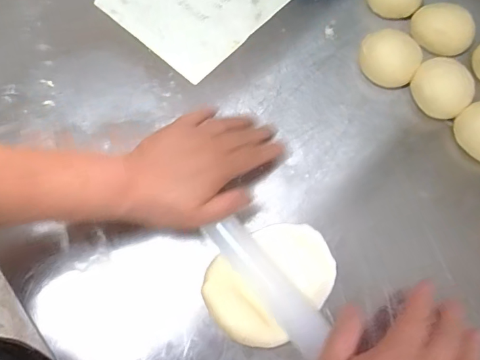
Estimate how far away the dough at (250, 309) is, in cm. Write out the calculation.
Edges: (215, 322), (329, 248)
Actual size: about 11.6 cm
Size in the image = sqrt((329 - 215)^2 + (322 - 248)^2) = 136 px
Focal length: about 440 px
Distance = focal length * actual size / size in the image = 440 * 11.6 / 136 = 37.5 cm
